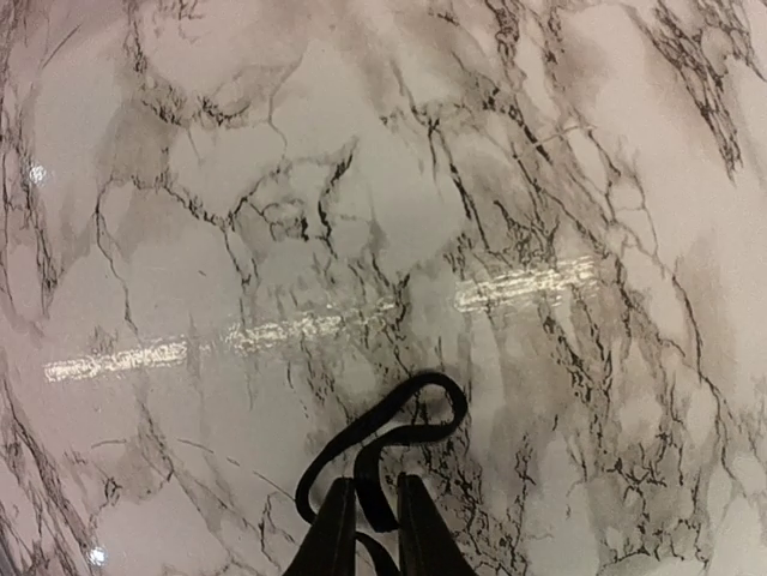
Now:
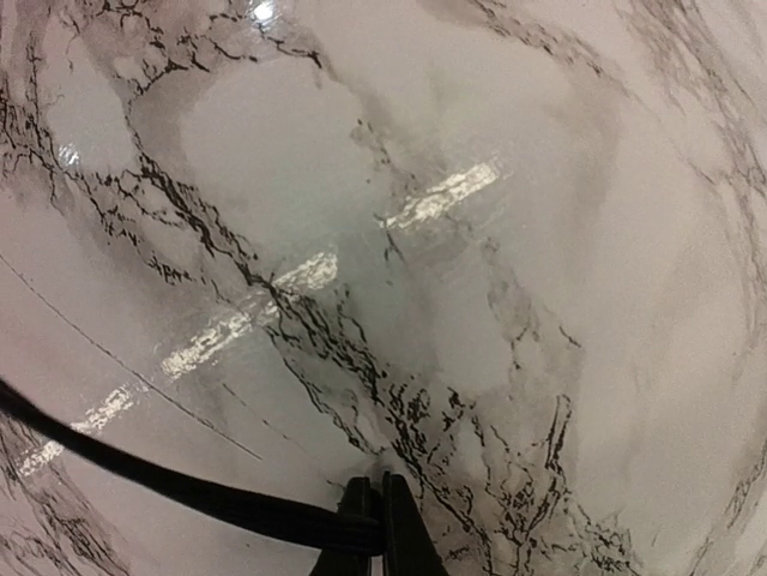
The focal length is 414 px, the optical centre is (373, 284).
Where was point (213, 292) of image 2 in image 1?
out of view
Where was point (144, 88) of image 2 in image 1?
[615, 558]
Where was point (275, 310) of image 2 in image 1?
out of view
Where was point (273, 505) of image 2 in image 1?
out of view
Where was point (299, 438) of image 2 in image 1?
out of view
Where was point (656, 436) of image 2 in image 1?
out of view
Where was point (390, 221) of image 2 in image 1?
out of view
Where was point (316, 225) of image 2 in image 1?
out of view
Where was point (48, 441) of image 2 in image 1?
out of view
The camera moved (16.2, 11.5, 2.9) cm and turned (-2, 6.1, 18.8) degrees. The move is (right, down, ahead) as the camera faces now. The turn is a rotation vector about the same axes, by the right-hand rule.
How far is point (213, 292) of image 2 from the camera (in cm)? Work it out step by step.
Match in image 1: out of view, so can't triangulate
Depth ~ 9.3 cm
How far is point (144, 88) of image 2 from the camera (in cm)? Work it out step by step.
Match in image 1: (615, 558)
Lens distortion: too large to triangulate
Depth ~ 9.1 cm
